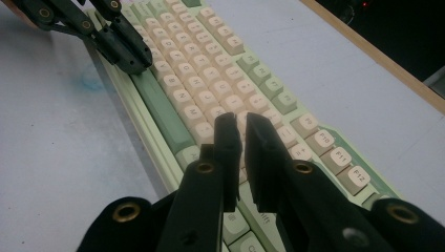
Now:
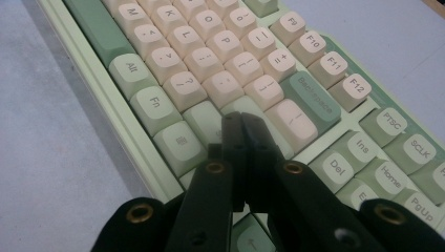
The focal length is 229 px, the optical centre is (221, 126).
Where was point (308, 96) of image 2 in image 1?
hidden
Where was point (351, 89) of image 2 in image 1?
[354, 178]
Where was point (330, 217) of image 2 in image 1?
on the gripper
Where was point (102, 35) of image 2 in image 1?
[173, 130]
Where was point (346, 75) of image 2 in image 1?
[350, 165]
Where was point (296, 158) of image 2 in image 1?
hidden
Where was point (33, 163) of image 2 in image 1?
hidden
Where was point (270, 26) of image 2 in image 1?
[291, 122]
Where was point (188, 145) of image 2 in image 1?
[237, 221]
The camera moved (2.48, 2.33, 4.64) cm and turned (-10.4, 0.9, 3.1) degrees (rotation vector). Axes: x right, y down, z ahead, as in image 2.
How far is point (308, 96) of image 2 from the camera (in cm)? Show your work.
Match in image 1: hidden, so can't triangulate
Depth ≈ 12.5 cm
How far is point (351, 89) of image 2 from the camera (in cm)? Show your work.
Match in image 1: (354, 178)
Lens distortion: small
With the camera's turn undone = (354, 178) rotated by (10.4, -0.9, -3.1) degrees = (348, 128)
Shift in y = 128 - 89 = 39 px
Pixels from centre = 128 - 126 = 2 px
Depth = (focal length * move down - pixels from centre * move ahead) / shift = (229 * 2.33 - 2 * 4.64) / 39 = (533.57 - 9.28) / 39 = 524.29 / 39 = 13.4 cm
